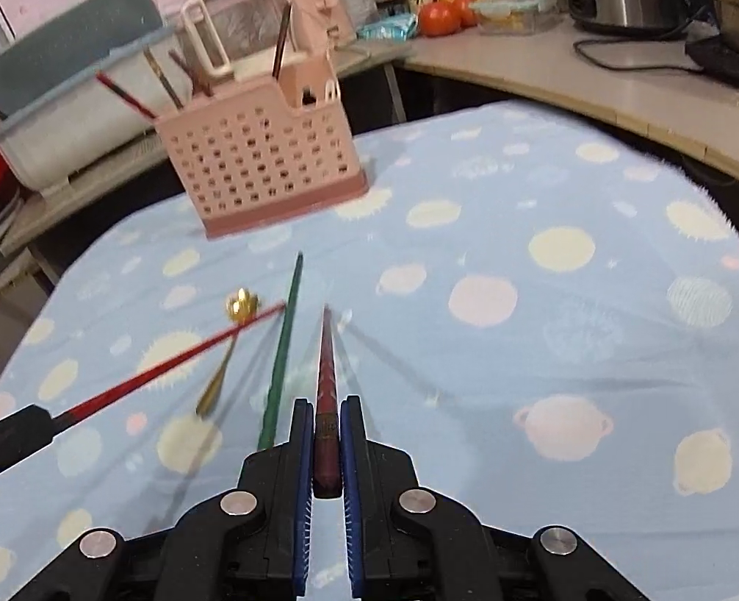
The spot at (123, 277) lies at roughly 0.464 meters from the camera.
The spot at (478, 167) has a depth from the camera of 0.439 meters.
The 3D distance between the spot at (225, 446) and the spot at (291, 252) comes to 0.197 meters.
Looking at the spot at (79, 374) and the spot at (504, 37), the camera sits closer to the spot at (79, 374).
